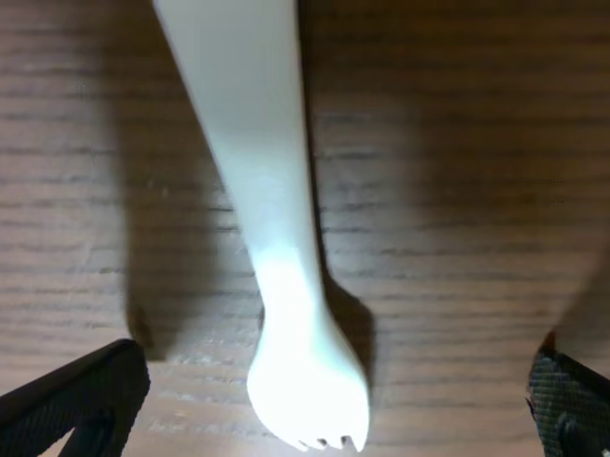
depth of the fork seen at 276,254 (centimeters)	8.0
lens-to-surface at 3,149 distance (centimeters)	7.7
viewer distance to the surface at 277,97 (centimeters)	6.5
depth at the surface at 589,267 (centimeters)	7.6
